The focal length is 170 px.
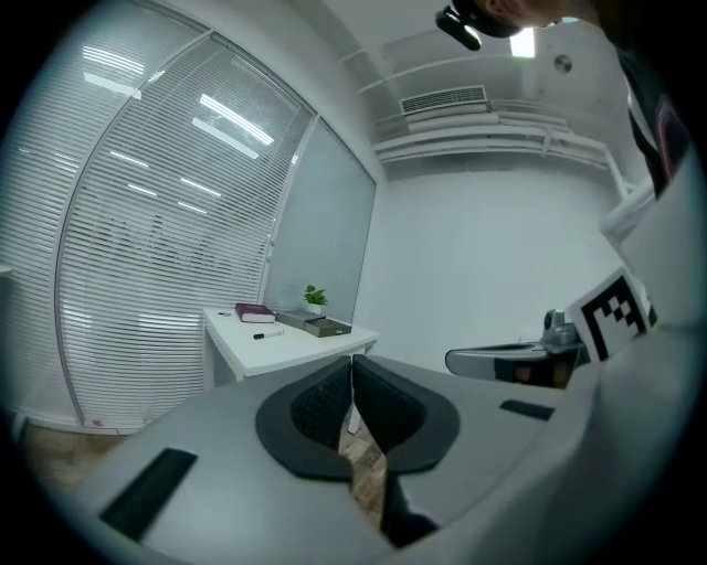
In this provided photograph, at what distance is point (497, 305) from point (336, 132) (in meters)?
2.22

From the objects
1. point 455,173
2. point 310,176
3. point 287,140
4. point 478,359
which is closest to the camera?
point 478,359

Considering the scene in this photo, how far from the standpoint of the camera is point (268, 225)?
36.53 inches

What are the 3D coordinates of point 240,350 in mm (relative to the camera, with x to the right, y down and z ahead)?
(-306, 193, 384)

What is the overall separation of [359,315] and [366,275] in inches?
17.97

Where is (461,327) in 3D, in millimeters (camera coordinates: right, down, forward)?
(1060, 464, 1425)

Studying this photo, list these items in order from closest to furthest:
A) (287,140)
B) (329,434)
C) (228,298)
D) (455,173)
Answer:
1. (329,434)
2. (228,298)
3. (287,140)
4. (455,173)

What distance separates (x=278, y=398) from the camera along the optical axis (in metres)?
0.06

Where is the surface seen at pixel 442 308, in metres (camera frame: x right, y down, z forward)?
(0.905, 0.290, 1.546)

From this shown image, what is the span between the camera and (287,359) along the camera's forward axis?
1.373 feet

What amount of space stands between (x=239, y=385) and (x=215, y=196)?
98.5 centimetres

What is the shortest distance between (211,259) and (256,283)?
0.948 ft

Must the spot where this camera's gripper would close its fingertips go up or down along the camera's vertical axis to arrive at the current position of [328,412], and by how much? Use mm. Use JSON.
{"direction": "down", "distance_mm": 21}

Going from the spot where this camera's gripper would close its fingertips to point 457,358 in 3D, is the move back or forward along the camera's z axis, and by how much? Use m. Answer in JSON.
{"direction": "forward", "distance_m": 0.026}

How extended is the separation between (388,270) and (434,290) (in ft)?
1.85

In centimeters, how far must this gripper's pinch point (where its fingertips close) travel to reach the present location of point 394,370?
3.0

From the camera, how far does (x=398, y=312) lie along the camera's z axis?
1.75 metres

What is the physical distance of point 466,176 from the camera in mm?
1630

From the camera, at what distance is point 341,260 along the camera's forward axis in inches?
61.37

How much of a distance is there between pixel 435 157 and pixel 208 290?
112.36 inches

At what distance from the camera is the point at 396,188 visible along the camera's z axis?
207.6 centimetres

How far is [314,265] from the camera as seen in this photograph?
4.201ft

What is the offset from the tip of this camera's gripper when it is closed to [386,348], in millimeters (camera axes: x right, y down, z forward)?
(361, 703, 1628)

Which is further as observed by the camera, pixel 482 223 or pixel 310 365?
pixel 482 223

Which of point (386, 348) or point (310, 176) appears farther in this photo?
point (386, 348)

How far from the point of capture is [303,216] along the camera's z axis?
3.743 ft

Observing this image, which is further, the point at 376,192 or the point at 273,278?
the point at 376,192
